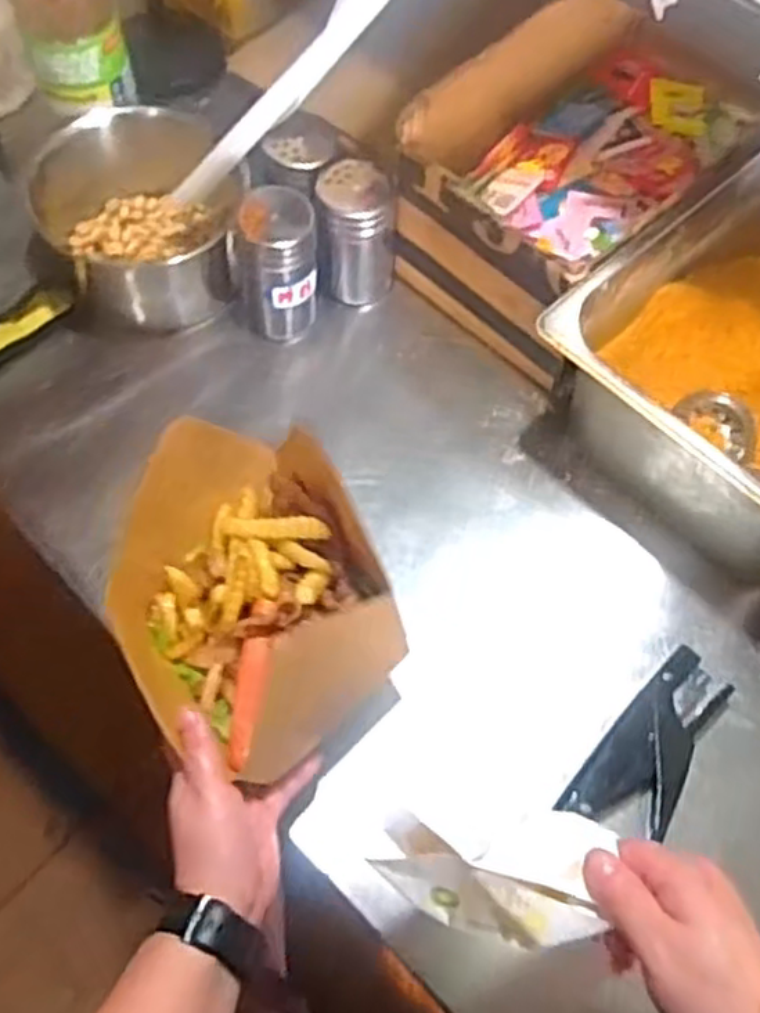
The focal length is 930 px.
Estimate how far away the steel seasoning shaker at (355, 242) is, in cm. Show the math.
Endpoints: (348, 157), (367, 308)
True size ~ 13.1 cm
Apparent size = sqrt((367 - 348)**2 + (308 - 157)**2) = 152 px
Depth = focal length * true size / apparent size = 930 * 13.1 / 152 = 80.2 cm
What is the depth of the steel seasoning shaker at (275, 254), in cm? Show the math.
Endpoints: (276, 185), (275, 341)
True size ~ 13.0 cm
Apparent size = sqrt((276 - 275)**2 + (341 - 185)**2) = 156 px
Depth = focal length * true size / apparent size = 930 * 13.0 / 156 = 77.5 cm
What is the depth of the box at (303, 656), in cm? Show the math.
Endpoints: (250, 437), (253, 786)
True size ~ 23.1 cm
Apparent size = sqrt((253 - 250)**2 + (786 - 437)**2) = 349 px
Depth = focal length * true size / apparent size = 930 * 23.1 / 349 = 61.6 cm
